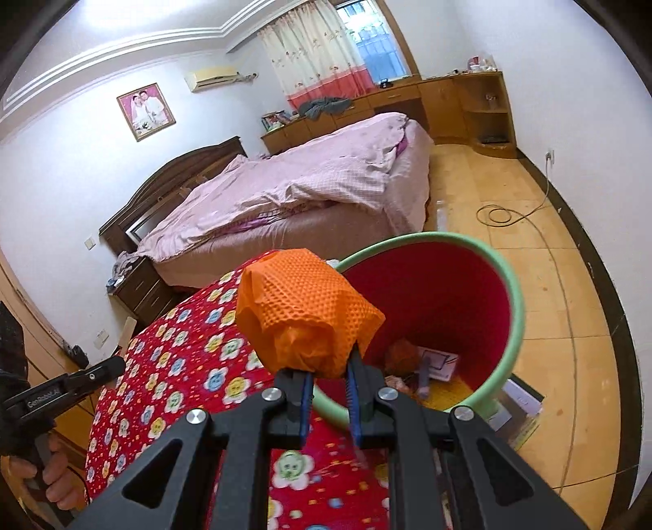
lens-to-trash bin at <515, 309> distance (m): 0.173
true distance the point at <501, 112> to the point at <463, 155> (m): 0.628
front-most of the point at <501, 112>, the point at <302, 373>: point at <302, 373>
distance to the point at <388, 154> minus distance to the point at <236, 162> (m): -1.613
